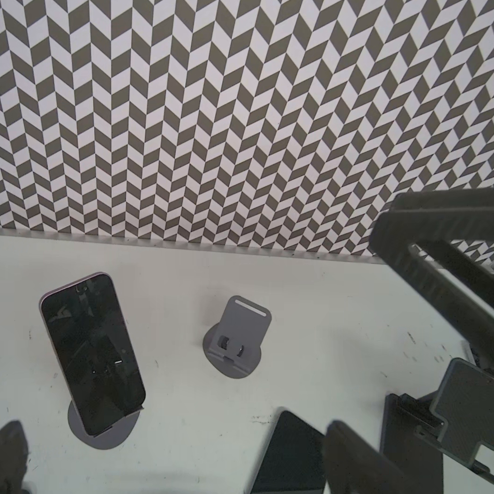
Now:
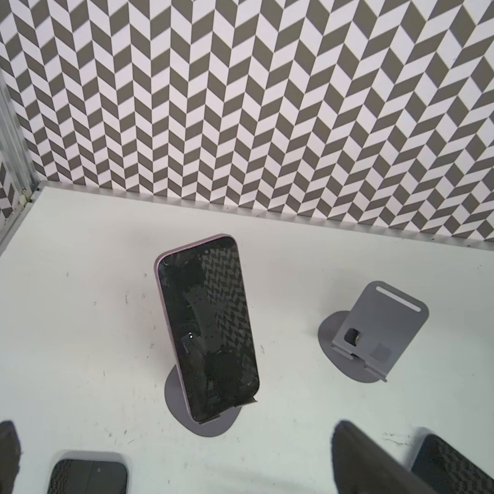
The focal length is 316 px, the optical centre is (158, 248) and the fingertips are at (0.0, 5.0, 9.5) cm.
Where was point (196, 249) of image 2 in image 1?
[75, 288]
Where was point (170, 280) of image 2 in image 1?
[55, 316]
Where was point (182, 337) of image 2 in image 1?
[70, 365]
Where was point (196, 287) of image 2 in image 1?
[79, 320]
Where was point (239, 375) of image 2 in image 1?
[126, 389]
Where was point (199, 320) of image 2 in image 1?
[85, 347]
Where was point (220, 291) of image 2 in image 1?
[102, 322]
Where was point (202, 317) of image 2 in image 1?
[87, 346]
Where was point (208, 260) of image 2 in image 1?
[89, 296]
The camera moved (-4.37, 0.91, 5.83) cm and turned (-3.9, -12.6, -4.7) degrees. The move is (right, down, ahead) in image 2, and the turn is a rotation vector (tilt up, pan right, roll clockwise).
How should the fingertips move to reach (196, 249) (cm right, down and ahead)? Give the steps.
Same point in image 1: (75, 288)
Lens distortion: small
Corrected for the turn = (75, 288) rotated by (3.9, 12.6, 4.7) degrees = (145, 261)
Parallax in x = 145 − 196 = -51 px
Pixels from centre = 145 − 158 = -13 px
Depth = (focal length × move right − pixels from centre × move ahead) ÷ parallax = (316 × (-4.37) − (-13) × 5.83) ÷ (-51) = (-1380.92 − (-75.79)) ÷ (-51) = -1305.13 ÷ (-51) = 25.6 cm
Right of the camera = (x − centre x) × depth ÷ focal length = (196 − 158) × 25.6 ÷ 316 = 3.1 cm
Down from the camera = (y − centre y) × depth ÷ focal length = (249 − 248) × 25.6 ÷ 316 = 0.1 cm
From the fingertips = (right, down, depth) − fingertips = (3.1, 0.1, 25.6) − (0.0, 5.0, 9.5) = (3.1, -4.9, 16.1) cm
If I closed now, would that point be between the fingertips? no
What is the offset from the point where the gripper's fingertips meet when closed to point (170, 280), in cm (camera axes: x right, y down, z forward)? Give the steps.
Same point in image 1: (55, 316)
Lens distortion: small
Corrected for the turn = (55, 316) rotated by (3.9, 12.6, 4.7) degrees = (125, 286)
Parallax in x = 125 − 170 = -45 px
Pixels from centre = 125 − 158 = -33 px
Depth = (focal length × move right − pixels from centre × move ahead) ÷ parallax = (316 × (-4.37) − (-33) × 5.83) ÷ (-45) = (-1380.92 − (-192.39)) ÷ (-45) = -1188.53 ÷ (-45) = 26.4 cm
Right of the camera ≈ 1.0 cm
Down from the camera ≈ 2.5 cm
From the fingertips = (right, down, depth) − fingertips = (1.0, 2.5, 26.4) − (0.0, 5.0, 9.5) = (1.0, -2.5, 16.9) cm
If I closed now, would that point be between the fingertips? no
